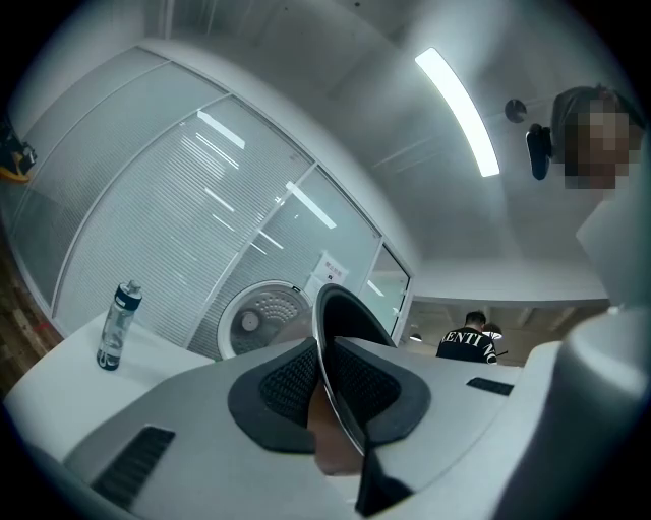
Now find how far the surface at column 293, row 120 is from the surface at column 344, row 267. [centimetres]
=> That's roughly 152.5 centimetres.
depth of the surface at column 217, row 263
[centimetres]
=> 84.5 centimetres.
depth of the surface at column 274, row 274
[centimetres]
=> The depth is 105.2 centimetres.
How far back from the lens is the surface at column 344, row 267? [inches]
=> The depth is 54.9 inches.
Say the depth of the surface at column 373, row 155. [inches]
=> Close to 62.7 inches.
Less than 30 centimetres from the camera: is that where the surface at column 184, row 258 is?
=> no
